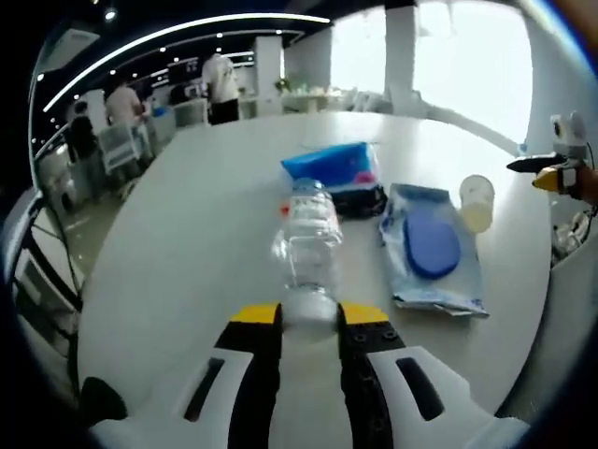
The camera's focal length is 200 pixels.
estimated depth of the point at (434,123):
121.2 centimetres
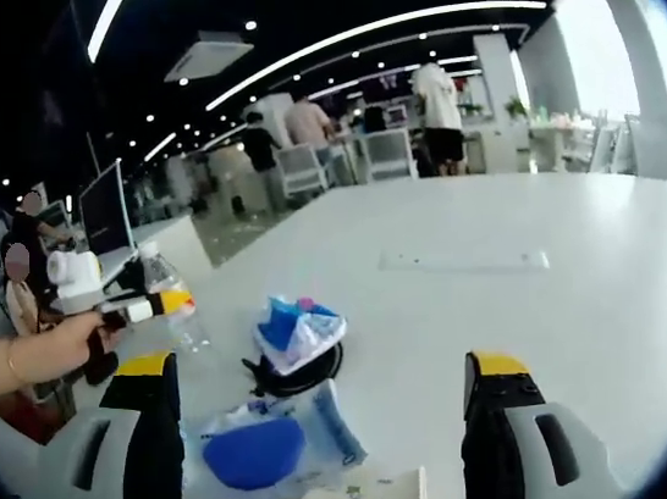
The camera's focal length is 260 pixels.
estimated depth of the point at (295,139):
290.1 centimetres
